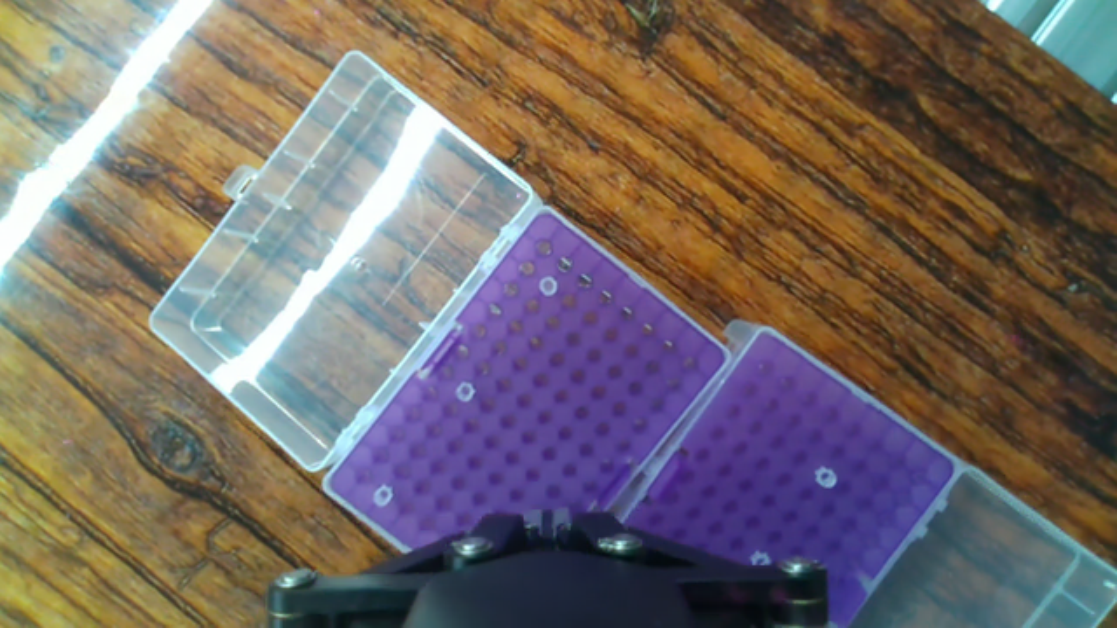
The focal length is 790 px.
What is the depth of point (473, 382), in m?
0.260
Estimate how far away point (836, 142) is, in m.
0.298
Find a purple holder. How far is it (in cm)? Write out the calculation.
Position in the image: (552, 389)
Opposite edges: (438, 347), (618, 491)
Size in the image = sqrt((618 - 438)**2 + (491 - 347)**2) = 231 px
True size ~ 7.6 cm
Distance from the camera = focal length * true size / size in the image = 790 * 7.6 / 231 = 26.0 cm
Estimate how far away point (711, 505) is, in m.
0.262
